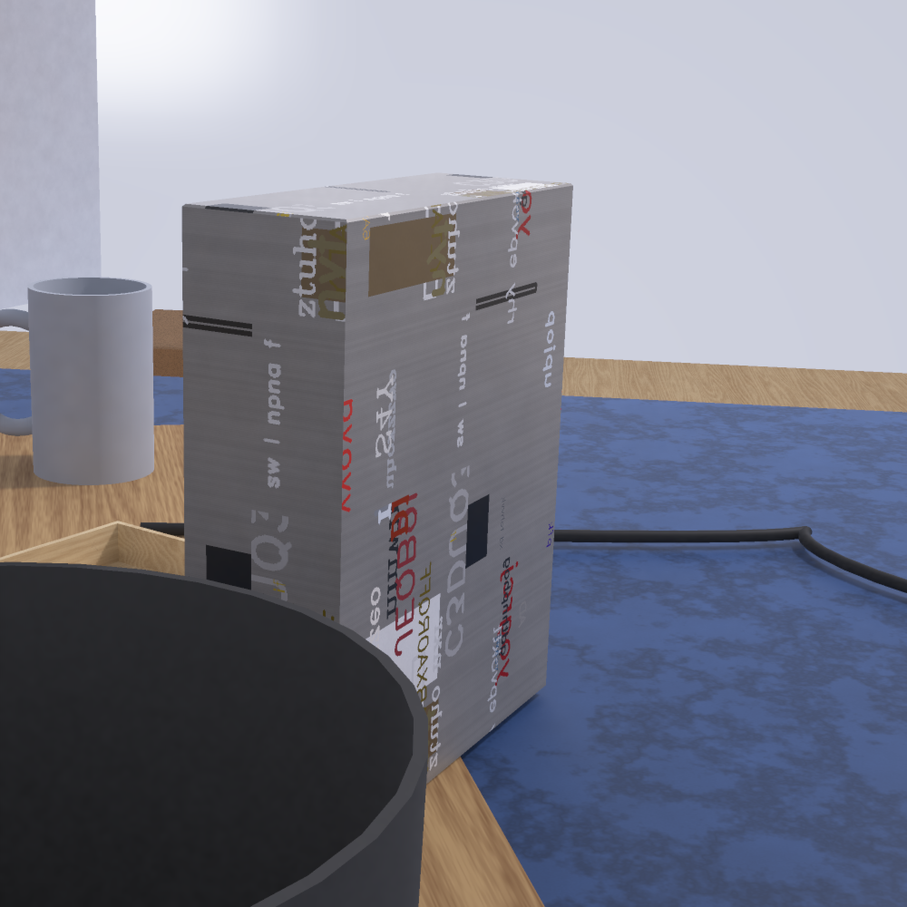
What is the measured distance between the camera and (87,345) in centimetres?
87.0

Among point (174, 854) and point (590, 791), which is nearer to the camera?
point (174, 854)

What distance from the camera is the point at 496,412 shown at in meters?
0.555

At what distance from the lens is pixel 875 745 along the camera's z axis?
0.601m

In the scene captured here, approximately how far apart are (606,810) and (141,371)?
0.453 metres

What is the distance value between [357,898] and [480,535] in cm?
28.7

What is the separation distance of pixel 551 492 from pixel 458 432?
9.2 cm

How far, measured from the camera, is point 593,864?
0.506 meters

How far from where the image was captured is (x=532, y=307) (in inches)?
22.41

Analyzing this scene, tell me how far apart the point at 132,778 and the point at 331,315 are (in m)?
0.140

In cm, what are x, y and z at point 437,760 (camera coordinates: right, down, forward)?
(-0.6, 10.7, 55.4)

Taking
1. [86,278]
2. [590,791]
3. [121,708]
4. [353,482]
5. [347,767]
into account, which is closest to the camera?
[347,767]

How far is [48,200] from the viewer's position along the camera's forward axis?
5.877 meters

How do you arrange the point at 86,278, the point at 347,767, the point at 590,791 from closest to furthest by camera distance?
1. the point at 347,767
2. the point at 590,791
3. the point at 86,278

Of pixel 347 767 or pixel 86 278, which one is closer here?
pixel 347 767

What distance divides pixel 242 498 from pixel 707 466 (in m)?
0.553

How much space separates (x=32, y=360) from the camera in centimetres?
88.9

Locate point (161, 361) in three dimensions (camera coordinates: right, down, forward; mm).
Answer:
(-668, -211, 3625)

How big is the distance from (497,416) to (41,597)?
0.196 metres

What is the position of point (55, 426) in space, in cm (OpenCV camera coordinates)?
(-22.2, -1.5, 88.5)

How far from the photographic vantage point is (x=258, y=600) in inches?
15.49

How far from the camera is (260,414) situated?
0.473m
